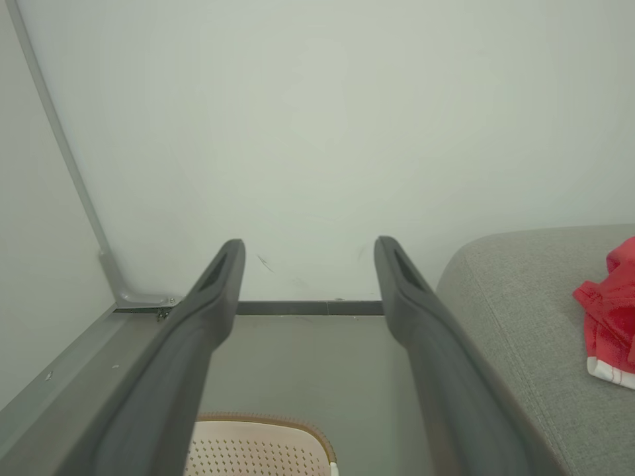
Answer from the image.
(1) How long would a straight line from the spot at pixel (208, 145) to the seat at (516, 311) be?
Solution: roughly 68.1 centimeters
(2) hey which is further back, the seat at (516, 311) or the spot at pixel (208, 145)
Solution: the spot at pixel (208, 145)
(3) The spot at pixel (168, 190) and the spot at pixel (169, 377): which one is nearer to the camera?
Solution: the spot at pixel (169, 377)
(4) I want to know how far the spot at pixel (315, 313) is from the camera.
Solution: roughly 92.0 centimeters
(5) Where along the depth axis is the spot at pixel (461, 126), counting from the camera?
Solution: roughly 66.2 centimeters
